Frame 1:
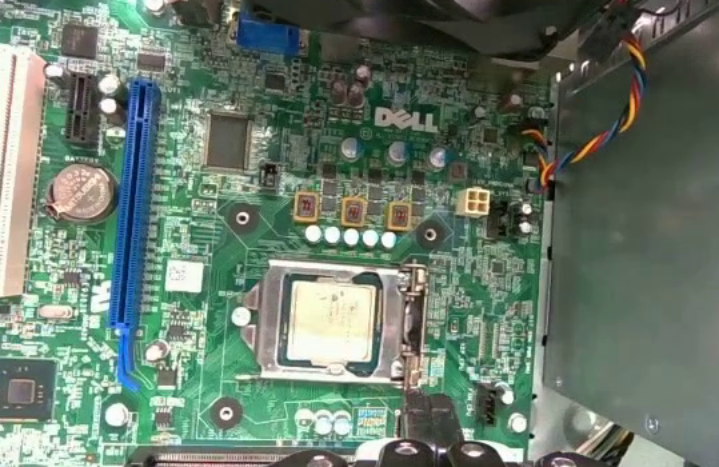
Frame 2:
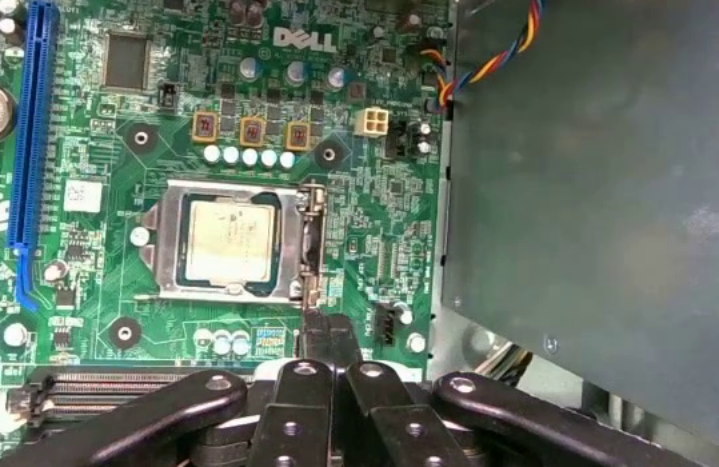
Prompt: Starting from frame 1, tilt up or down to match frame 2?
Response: down

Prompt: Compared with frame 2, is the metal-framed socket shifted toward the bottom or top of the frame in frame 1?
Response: bottom

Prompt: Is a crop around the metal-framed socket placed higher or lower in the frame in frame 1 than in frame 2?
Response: lower

